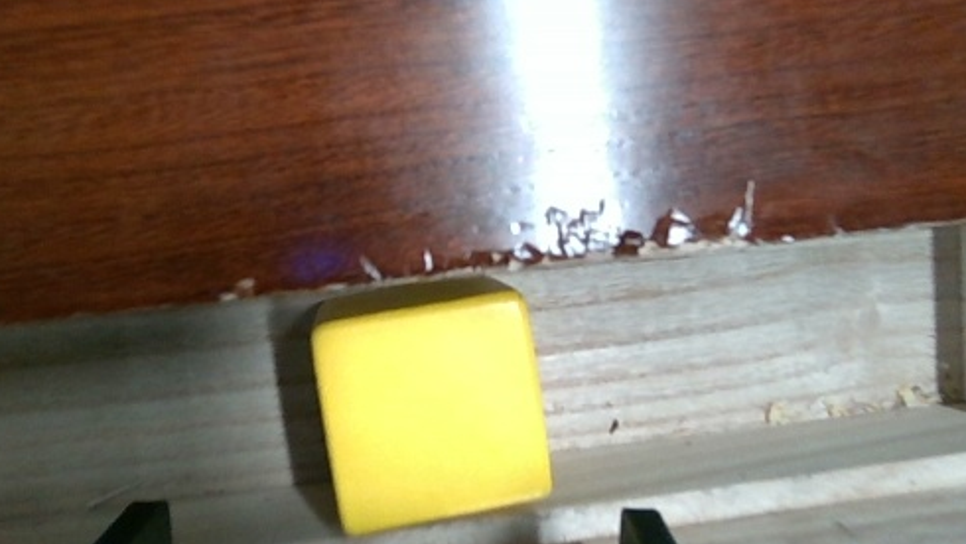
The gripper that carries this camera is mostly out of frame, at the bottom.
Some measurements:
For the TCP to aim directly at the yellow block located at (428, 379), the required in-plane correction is 0.6 centimetres to the right and 3.0 centimetres up.
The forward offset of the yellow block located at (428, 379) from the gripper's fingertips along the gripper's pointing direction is 1.0 centimetres.
